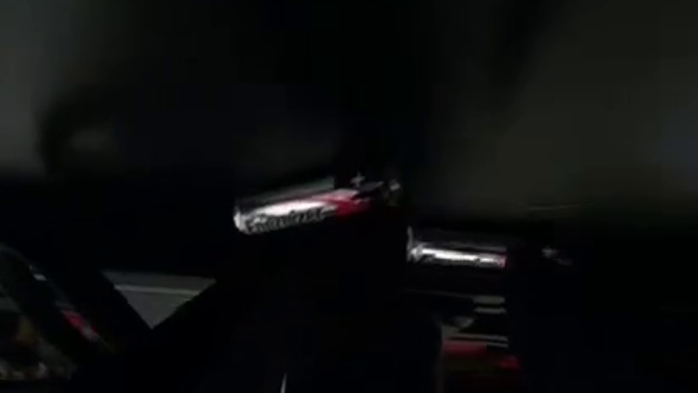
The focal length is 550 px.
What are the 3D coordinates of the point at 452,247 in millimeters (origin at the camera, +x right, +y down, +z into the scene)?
(30, 14, 157)

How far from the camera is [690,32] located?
0.082 meters

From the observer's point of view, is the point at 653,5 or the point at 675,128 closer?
the point at 653,5

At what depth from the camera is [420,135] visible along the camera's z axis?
0.111 m

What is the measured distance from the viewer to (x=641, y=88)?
0.093 meters

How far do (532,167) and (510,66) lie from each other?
0.118ft

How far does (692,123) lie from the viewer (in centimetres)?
10.2

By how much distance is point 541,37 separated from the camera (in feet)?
0.277

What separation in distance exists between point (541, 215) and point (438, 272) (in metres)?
0.033

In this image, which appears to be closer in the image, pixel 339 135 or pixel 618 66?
pixel 618 66

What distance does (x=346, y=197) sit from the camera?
133 mm

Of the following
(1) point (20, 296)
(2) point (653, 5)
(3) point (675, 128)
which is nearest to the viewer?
(2) point (653, 5)

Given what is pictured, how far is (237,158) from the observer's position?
0.124 metres

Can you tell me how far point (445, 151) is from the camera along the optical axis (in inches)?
4.58

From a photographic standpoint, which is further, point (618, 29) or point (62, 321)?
point (62, 321)

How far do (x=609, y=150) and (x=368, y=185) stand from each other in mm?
53

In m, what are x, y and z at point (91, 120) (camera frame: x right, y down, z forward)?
(-0.054, -0.016, 0.112)

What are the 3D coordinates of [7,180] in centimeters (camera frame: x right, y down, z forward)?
(-9.1, -0.4, 14.2)

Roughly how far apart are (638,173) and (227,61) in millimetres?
91

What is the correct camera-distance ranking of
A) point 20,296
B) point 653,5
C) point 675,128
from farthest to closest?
1. point 20,296
2. point 675,128
3. point 653,5

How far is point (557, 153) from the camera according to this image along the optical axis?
0.114m

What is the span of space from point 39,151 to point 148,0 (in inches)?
2.55
